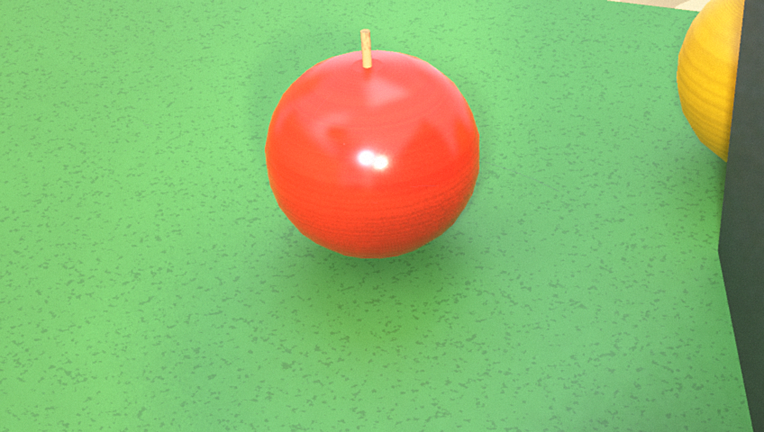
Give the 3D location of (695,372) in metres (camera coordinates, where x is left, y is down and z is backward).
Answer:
(-0.078, 0.039, -0.336)

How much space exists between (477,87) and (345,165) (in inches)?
4.98

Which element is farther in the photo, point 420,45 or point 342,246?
point 420,45

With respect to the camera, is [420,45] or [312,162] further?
[420,45]

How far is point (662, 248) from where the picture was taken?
38.0cm

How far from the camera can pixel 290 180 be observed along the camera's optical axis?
14.12 inches

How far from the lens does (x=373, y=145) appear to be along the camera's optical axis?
13.68 inches

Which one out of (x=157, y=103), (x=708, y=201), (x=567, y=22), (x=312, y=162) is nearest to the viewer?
(x=312, y=162)

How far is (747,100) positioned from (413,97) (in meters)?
0.084

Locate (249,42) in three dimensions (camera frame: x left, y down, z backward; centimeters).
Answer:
(4.9, -6.4, -50.2)

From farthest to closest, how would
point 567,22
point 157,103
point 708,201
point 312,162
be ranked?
1. point 567,22
2. point 157,103
3. point 708,201
4. point 312,162

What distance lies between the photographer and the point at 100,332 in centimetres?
36.1

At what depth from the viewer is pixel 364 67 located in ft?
1.185

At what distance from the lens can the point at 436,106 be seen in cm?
35.6

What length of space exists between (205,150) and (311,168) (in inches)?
3.69

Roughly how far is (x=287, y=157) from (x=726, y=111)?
125 millimetres

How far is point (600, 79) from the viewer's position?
1.524 ft

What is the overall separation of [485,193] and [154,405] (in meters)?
0.126

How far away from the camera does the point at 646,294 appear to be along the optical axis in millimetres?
363

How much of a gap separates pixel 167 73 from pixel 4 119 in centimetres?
5.9

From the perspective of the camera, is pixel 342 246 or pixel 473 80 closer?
pixel 342 246

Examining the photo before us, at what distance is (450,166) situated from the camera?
14.03 inches

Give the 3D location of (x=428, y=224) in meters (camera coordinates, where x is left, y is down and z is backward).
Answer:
(-0.012, 0.002, -0.361)
